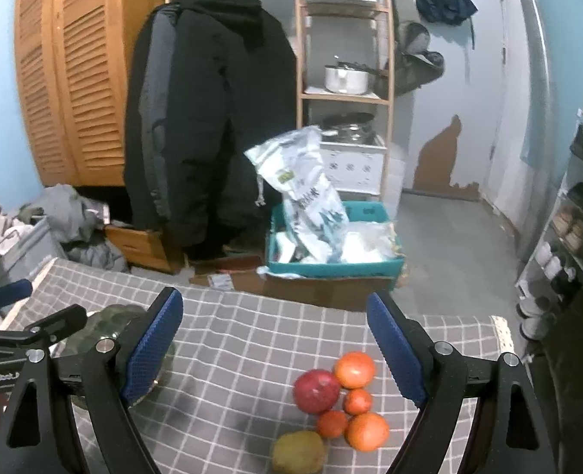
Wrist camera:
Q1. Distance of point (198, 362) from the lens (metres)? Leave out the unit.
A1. 0.389

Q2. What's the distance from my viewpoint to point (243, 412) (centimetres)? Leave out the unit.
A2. 34.0

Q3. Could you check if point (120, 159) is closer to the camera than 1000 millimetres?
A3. yes

